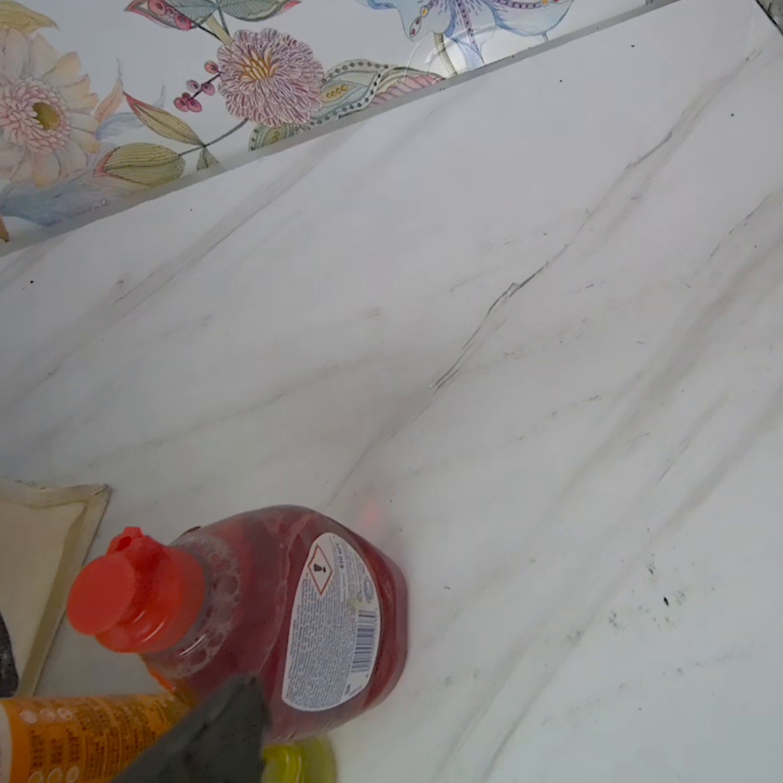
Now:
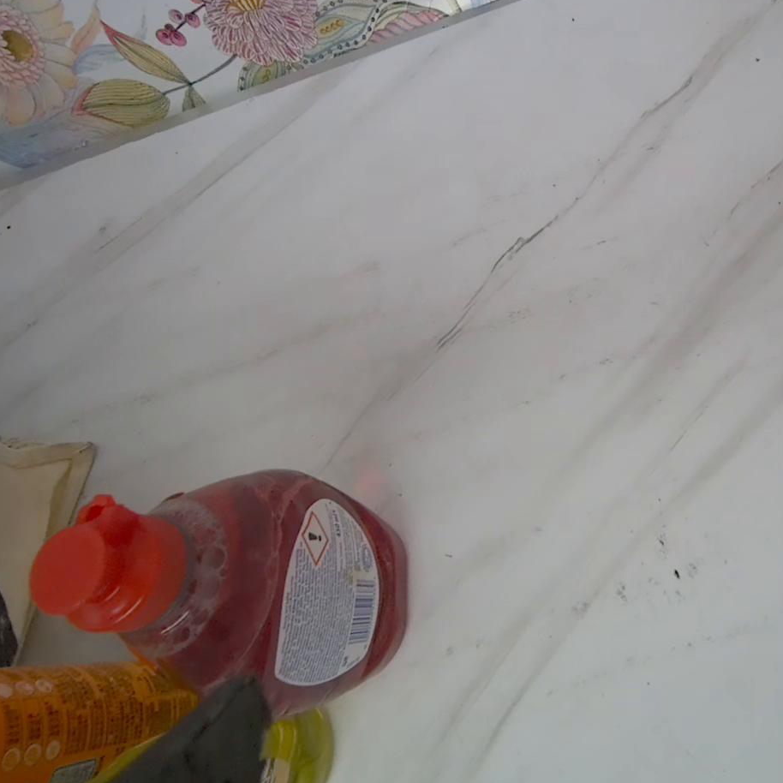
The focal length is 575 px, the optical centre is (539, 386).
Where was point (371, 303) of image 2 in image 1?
[373, 347]
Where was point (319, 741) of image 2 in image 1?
[323, 772]
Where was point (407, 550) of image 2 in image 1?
[407, 583]
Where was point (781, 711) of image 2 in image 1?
[772, 730]
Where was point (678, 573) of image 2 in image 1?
[667, 600]
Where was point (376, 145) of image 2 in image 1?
[378, 199]
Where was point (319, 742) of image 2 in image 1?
[322, 773]
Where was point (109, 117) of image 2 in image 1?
[128, 178]
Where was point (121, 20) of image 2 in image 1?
[142, 91]
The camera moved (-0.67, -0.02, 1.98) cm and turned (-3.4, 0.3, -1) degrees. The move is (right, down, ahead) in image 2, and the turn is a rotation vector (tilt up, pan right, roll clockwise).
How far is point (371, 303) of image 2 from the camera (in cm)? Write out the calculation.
In image 1: (373, 347)
Lens distortion: small
Corrected for the turn = (373, 347) rotated by (3.4, -0.3, 1) degrees = (370, 310)
Shift in y = 310 - 303 = 7 px, too small to triangulate
Depth: about 40.2 cm
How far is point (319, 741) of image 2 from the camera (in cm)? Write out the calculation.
In image 1: (323, 772)
Lens distortion: small, but non-square pixels can throw off triangulation
Depth: about 30.1 cm
